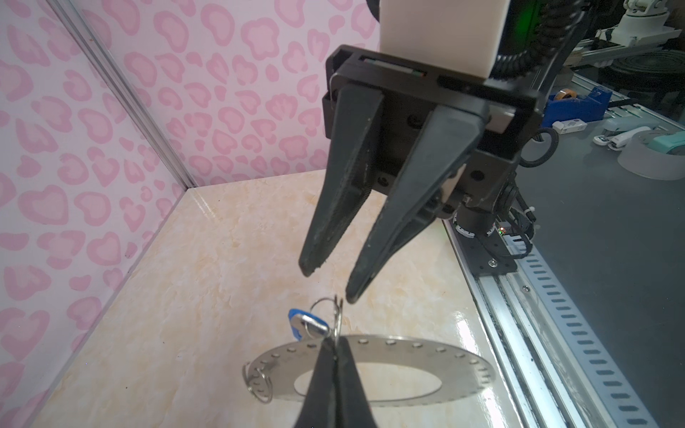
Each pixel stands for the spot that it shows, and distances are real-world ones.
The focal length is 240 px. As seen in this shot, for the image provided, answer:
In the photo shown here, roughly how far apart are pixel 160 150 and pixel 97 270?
1.116 feet

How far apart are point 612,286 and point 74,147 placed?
1001 mm

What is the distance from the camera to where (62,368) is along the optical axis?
432 mm

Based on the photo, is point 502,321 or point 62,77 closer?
point 502,321

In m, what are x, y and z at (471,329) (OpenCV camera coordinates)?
(0.205, 0.160, 0.355)

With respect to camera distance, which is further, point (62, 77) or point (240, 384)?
point (62, 77)

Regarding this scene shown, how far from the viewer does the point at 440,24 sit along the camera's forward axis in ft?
0.304

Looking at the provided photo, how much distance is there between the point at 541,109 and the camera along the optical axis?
0.320 ft

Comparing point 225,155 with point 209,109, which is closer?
point 209,109

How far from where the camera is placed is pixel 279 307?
1.419 ft

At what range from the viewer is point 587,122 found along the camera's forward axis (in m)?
0.618

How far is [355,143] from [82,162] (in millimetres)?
690

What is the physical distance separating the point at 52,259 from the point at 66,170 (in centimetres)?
16.7

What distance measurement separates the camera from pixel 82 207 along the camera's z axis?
507 mm

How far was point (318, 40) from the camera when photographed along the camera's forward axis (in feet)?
1.830

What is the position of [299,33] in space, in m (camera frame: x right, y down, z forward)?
(-0.077, -0.385, 0.548)

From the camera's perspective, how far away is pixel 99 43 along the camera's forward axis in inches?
21.60
